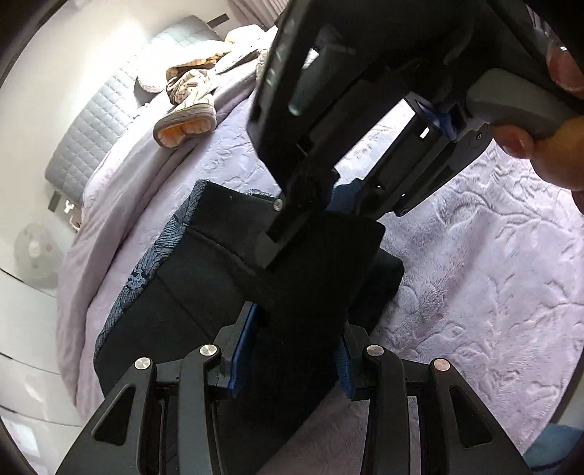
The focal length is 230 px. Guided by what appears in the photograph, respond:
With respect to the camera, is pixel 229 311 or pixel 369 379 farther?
pixel 229 311

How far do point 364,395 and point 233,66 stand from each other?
69.8cm

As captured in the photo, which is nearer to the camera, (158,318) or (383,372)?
(383,372)

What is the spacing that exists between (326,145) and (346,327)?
0.076 metres

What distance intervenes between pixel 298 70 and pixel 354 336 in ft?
0.314

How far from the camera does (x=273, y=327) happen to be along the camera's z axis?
11.2 centimetres

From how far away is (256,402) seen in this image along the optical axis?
107mm

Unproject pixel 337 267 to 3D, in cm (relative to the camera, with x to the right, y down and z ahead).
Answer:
(2.0, 0.8, 9.9)

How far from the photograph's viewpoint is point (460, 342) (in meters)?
0.105

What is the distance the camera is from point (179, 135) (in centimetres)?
32.0

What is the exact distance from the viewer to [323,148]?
0.063m

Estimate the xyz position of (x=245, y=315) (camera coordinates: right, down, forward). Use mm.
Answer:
(-22, 30, 99)

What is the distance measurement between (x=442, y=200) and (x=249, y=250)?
0.483 feet

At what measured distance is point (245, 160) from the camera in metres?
0.276

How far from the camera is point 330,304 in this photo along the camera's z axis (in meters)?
0.099

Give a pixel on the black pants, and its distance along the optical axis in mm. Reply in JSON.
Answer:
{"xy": [226, 277], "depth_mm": 135}

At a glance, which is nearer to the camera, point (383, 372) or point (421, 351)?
point (383, 372)

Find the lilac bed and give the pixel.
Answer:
(474, 277)

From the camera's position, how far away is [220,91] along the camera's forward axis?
324 mm
